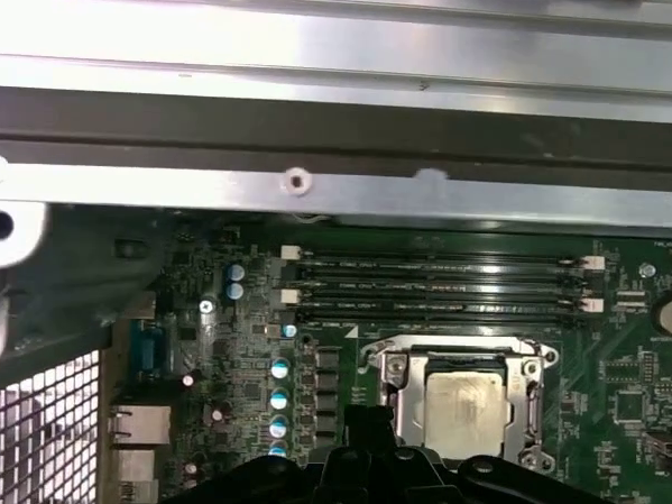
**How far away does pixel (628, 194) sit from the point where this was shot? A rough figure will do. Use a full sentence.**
The camera is separated from pixel (628, 194) by 8 cm.

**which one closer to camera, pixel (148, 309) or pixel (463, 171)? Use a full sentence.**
Between pixel (148, 309) and pixel (463, 171), the one that comes first in depth is pixel (463, 171).

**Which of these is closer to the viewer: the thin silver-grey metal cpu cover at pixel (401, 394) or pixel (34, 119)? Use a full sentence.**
Comparing how far the thin silver-grey metal cpu cover at pixel (401, 394) and pixel (34, 119) are from the camera, the nearer is pixel (34, 119).

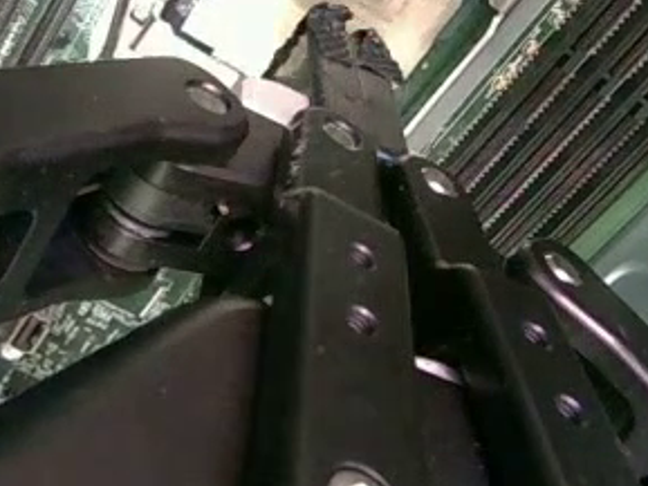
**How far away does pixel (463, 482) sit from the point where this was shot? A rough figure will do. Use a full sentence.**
The camera is separated from pixel (463, 482) by 8 cm.

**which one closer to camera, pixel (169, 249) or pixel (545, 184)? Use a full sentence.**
Between pixel (169, 249) and pixel (545, 184), the one that comes first in depth is pixel (169, 249).

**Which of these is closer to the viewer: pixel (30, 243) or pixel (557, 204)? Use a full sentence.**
Comparing how far pixel (30, 243) and pixel (557, 204) are from the camera, the nearer is pixel (30, 243).

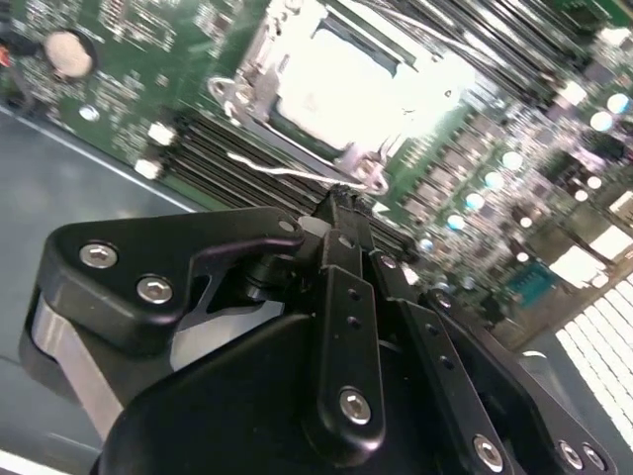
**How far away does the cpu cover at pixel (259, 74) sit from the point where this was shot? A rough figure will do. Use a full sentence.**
The camera is separated from the cpu cover at pixel (259, 74) by 18 cm.

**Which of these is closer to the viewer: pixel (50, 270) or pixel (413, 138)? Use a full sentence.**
Comparing how far pixel (50, 270) and pixel (413, 138) are from the camera, the nearer is pixel (50, 270).

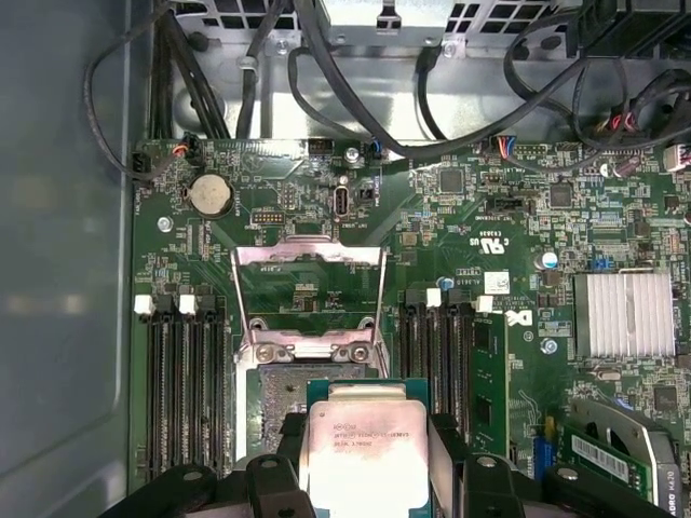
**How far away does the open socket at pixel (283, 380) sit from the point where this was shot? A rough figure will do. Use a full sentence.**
The camera is separated from the open socket at pixel (283, 380) by 21 cm.

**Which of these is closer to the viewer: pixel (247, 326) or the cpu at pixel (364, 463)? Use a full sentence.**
Comparing how far pixel (247, 326) and the cpu at pixel (364, 463) are from the camera, the nearer is the cpu at pixel (364, 463).

